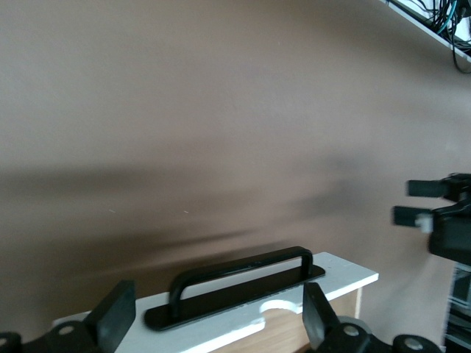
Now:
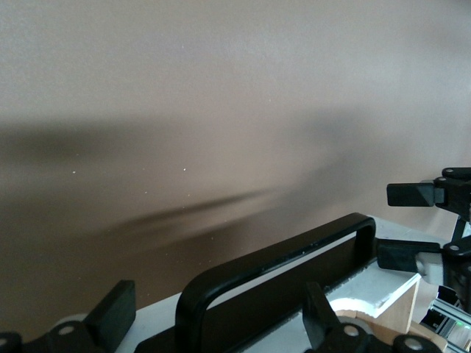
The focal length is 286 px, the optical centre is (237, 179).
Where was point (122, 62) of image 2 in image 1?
[150, 140]
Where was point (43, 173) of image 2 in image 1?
[97, 208]
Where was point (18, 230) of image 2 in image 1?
[77, 244]
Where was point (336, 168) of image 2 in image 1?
[313, 213]
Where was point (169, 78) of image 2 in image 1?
[180, 149]
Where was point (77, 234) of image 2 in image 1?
[112, 250]
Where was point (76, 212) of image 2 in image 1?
[113, 235]
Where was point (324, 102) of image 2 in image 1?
[299, 162]
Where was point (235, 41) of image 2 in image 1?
[226, 123]
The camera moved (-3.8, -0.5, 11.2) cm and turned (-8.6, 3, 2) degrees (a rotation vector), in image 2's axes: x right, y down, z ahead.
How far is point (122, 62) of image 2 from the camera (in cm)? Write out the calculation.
Same point in image 1: (150, 140)
Lens distortion: small
With the camera's turn undone = (150, 140) rotated by (8.6, -3, -2) degrees = (128, 97)
Parallax in y = 97 - 62 = 35 px
Pixels from centre = 97 - 179 = -82 px
Depth = (focal length · move down - pixels from centre · move ahead) / parallax = (286 · (-0.5) - (-82) · 11.2) / 35 = (-143 - (-918.4)) / 35 = 775.4 / 35 = 22.2 cm
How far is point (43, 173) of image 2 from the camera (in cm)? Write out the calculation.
Same point in image 1: (97, 208)
Lens distortion: small
With the camera's turn undone = (97, 208) rotated by (8.6, -3, -2) degrees = (79, 170)
Parallax in x = 79 - 43 = 36 px
Pixels from centre = 79 - 237 = -158 px
Depth = (focal length · move right - pixels from centre · move ahead) / parallax = (286 · (-3.8) - (-158) · 11.2) / 36 = (-1086.8 - (-1769.6)) / 36 = 682.8 / 36 = 19.0 cm
